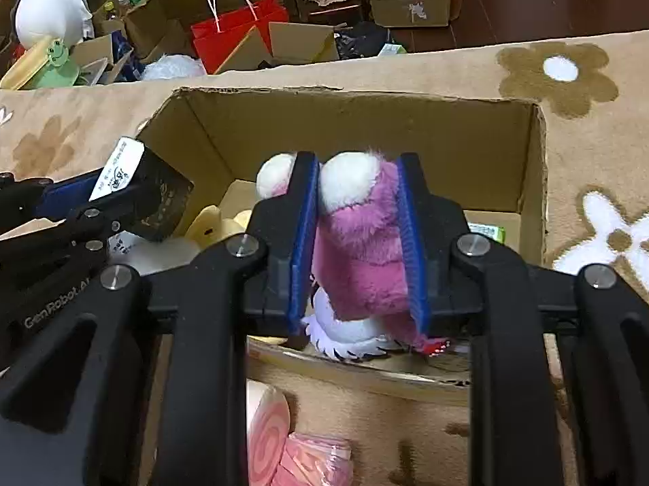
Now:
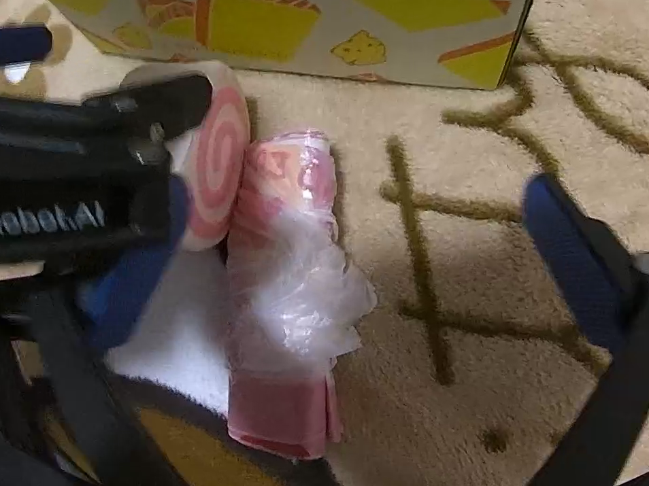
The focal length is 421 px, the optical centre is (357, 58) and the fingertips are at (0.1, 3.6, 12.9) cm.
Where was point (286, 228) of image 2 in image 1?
out of view
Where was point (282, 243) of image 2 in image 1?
out of view
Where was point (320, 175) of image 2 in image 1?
[340, 475]
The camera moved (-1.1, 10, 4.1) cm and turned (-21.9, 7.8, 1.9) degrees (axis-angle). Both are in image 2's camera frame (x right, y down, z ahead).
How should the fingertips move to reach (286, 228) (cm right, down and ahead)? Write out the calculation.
In image 1: out of view, so can't triangulate
Estimated depth ≈ 14.3 cm
Right of the camera ≈ -2.6 cm
Down from the camera ≈ 6.2 cm
From the fingertips = (right, down, depth) - fingertips = (-2.6, 6.2, 14.3) - (0.1, 3.6, 12.9) = (-2.7, 2.6, 1.4) cm
Between the fingers? no
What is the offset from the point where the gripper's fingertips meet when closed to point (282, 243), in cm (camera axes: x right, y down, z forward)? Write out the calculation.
In image 1: out of view, so can't triangulate
Estimated depth ≈ 13.9 cm
Right of the camera ≈ -2.7 cm
Down from the camera ≈ 6.6 cm
From the fingertips = (right, down, depth) - fingertips = (-2.7, 6.6, 13.9) - (0.1, 3.6, 12.9) = (-2.8, 3.0, 1.0) cm
Between the fingers? no
